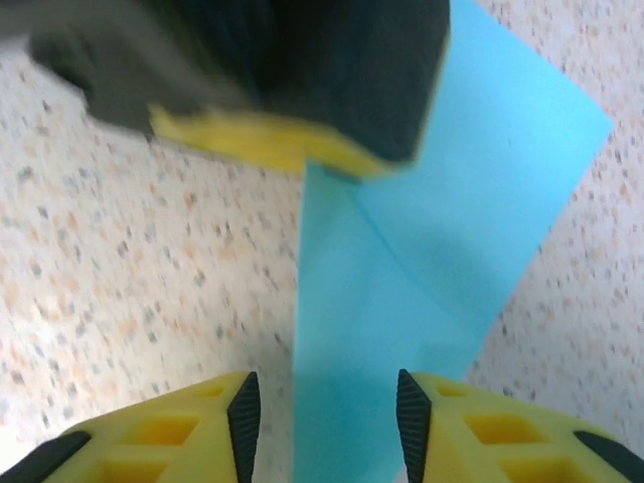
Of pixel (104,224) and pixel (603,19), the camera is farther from pixel (603,19).
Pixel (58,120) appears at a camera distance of 12.0 cm.
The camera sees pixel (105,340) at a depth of 11.1 cm.
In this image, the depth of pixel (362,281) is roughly 13.1 cm.
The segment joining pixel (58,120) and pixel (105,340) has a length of 6.9 cm.
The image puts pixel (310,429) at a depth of 11.9 cm.
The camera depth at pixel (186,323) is 11.7 cm.
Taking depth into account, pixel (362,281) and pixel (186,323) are 5.7 cm apart.
